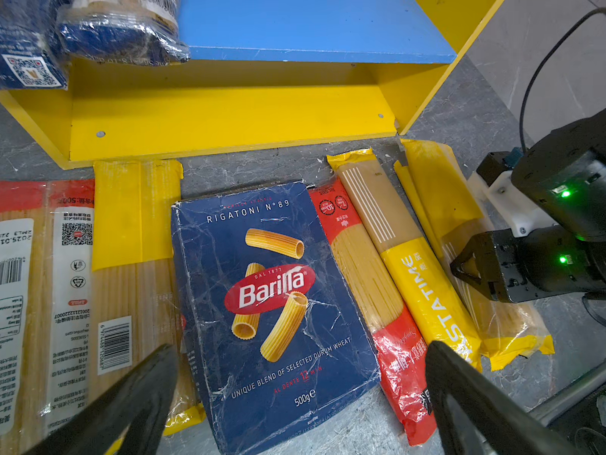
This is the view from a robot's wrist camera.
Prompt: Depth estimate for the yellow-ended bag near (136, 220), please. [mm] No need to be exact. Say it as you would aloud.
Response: two hundred sixty-four millimetres

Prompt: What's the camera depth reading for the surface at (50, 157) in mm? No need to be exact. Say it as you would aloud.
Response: three hundred one millimetres

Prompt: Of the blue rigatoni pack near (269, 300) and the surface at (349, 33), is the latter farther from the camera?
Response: yes

